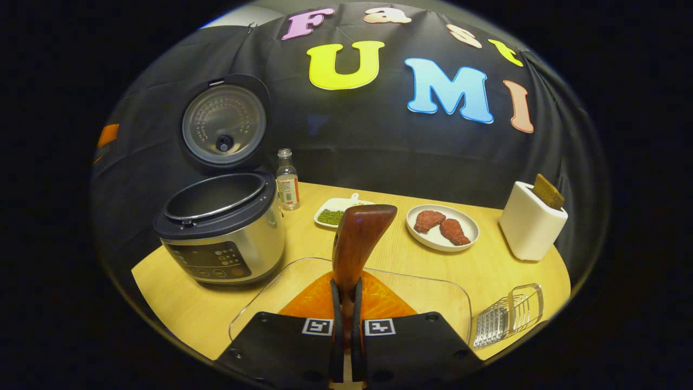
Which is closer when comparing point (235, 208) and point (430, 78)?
point (235, 208)

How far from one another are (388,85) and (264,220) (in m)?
0.668

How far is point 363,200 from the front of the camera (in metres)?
0.582

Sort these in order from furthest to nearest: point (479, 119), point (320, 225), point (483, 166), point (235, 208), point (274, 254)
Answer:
point (483, 166) > point (479, 119) > point (320, 225) > point (274, 254) > point (235, 208)

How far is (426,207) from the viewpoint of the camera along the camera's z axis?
48.6cm

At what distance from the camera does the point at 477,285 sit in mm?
221

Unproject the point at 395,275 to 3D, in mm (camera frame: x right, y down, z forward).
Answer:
(87, 161, 280)

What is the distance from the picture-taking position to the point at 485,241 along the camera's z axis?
13.18 inches

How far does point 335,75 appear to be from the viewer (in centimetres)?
52.5

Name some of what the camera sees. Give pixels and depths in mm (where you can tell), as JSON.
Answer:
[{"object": "white chopstick holder", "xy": [533, 219]}, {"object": "rice cooker", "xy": [222, 230], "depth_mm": 159}, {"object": "small bottle", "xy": [287, 181], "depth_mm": 462}, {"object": "wooden spoon", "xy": [360, 241], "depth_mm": 89}, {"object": "small clear rack", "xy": [509, 317]}, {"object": "clear tray", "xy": [433, 295]}]

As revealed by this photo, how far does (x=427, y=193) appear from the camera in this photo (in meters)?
0.677

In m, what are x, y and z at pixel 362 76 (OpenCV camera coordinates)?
(0.057, -0.529, 0.509)

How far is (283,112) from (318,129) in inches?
7.59

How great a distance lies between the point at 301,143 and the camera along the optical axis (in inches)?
27.00

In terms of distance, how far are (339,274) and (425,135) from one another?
0.657 meters

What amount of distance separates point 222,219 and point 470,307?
16.01 inches

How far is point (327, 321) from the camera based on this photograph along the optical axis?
6.3cm

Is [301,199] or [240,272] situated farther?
[301,199]
